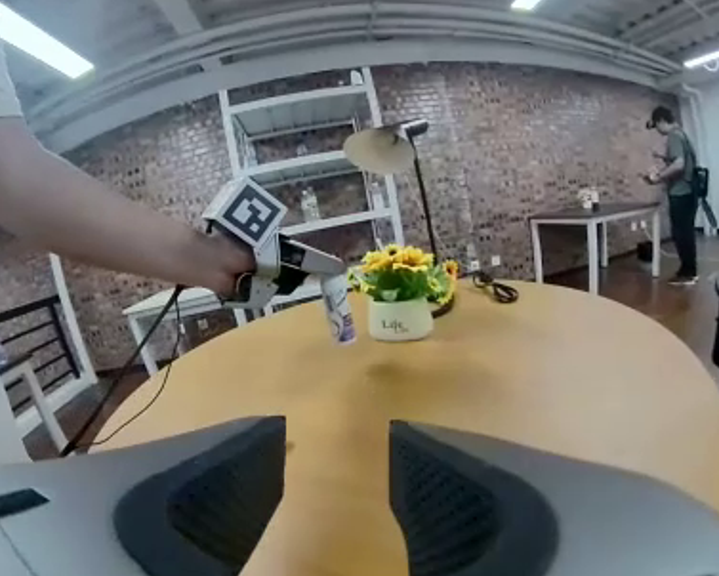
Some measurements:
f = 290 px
Q1. How far does the camera sit from the spot at pixel (290, 79), in m?
A1. ~2.15m

Q2. Report the depth value at the spot at pixel (594, 176). Give it in m.
A2. ~2.72m

Q3. depth of the spot at pixel (294, 52)
Give it in m.
A3. ~2.06m

Q4. Work out how far the spot at pixel (172, 260) is from the spot at pixel (294, 52). Give it in m.
A4. ~2.74m

Q5. Which one is less deep in the scene, the spot at pixel (172, 260) or the spot at pixel (485, 92)?
A5. the spot at pixel (172, 260)

Q6. I'd like the distance from the camera to the spot at pixel (370, 166). Give it in m.
A6. ~0.62m

Q7. Is the spot at pixel (134, 140) in excess of 5m from the lens? Return a boolean.
A7. false

Q8. Estimate the distance that separates the spot at pixel (290, 79) and the spot at pixel (134, 140). Give it in m.
A8. ~1.55m

